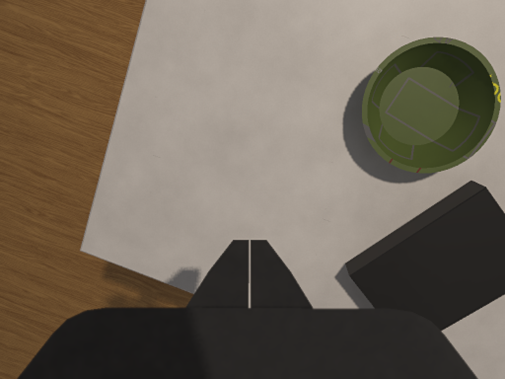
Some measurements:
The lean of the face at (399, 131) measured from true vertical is 90°.
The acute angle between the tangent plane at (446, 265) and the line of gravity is 90°.
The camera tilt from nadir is 14°.
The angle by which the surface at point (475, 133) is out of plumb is 26°.
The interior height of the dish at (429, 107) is 25 mm.
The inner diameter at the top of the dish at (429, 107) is 87 mm.
